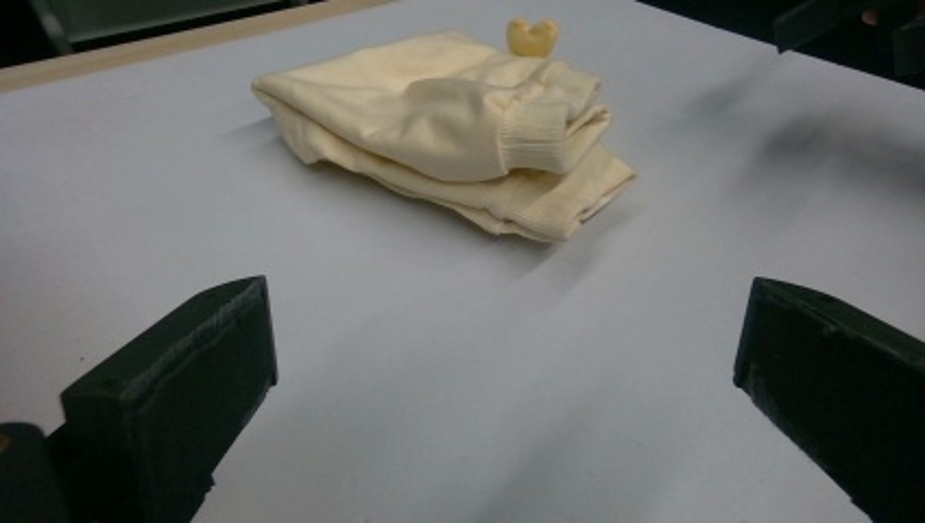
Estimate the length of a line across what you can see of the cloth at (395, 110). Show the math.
Real size ≈ 21.8 cm
Edges: (267, 75), (630, 175)
Apparent size = √((630 − 267)² + (175 − 75)²) = 377 px
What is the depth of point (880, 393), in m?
0.063
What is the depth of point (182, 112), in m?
0.319
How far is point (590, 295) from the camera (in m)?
0.233
